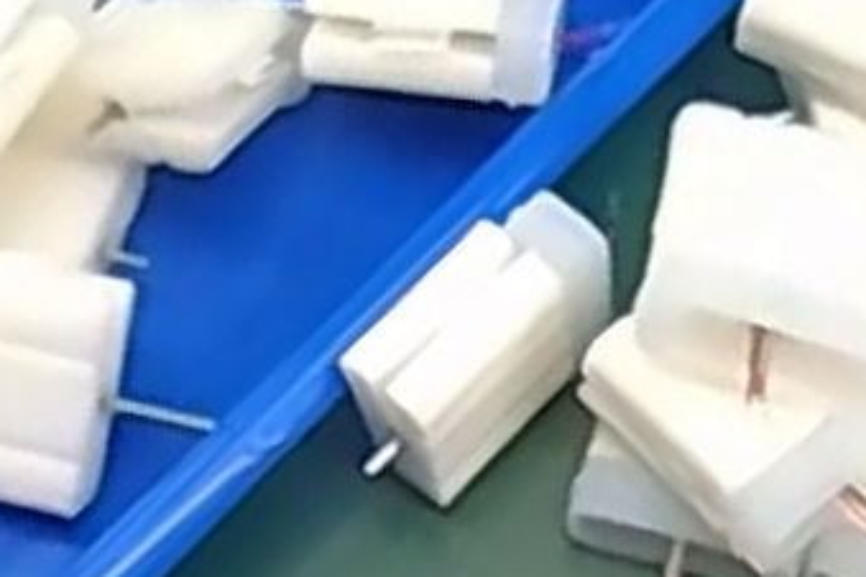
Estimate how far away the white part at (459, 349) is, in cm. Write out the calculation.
Edge pixels: (602, 234), (365, 474)
True size ≈ 5.9 cm
Size in the image = √((602 − 365)² + (474 − 234)²) = 337 px
Focal length ≈ 2030 px
Depth = focal length × true size ÷ size in the image = 2030 × 5.9 ÷ 337 = 35.5 cm
